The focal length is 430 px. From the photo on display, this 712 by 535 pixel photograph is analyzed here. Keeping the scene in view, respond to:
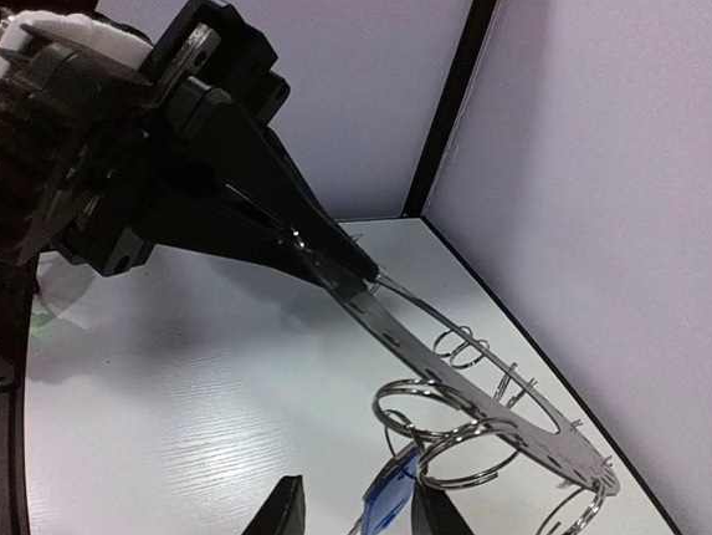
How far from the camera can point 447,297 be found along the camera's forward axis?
67.9cm

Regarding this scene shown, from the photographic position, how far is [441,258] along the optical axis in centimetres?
76.7

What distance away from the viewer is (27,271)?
0.489m

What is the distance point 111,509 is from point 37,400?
157 millimetres

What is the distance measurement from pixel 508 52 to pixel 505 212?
0.292 meters

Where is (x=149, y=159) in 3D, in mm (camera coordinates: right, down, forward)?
(-61, -32, 114)

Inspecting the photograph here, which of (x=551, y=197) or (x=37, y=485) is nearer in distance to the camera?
(x=37, y=485)

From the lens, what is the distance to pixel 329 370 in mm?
510

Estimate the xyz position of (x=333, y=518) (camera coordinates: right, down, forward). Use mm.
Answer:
(-22, 242, 364)

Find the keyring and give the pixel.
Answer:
(461, 459)

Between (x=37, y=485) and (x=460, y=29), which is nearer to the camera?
(x=37, y=485)

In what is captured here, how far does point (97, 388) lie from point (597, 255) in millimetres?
676

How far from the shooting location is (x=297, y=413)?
0.451 m

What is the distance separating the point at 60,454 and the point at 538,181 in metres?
0.749

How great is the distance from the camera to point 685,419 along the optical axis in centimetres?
42.4

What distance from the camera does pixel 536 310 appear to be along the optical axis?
0.666m

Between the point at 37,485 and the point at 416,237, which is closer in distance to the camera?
the point at 37,485

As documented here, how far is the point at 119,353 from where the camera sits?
447 mm
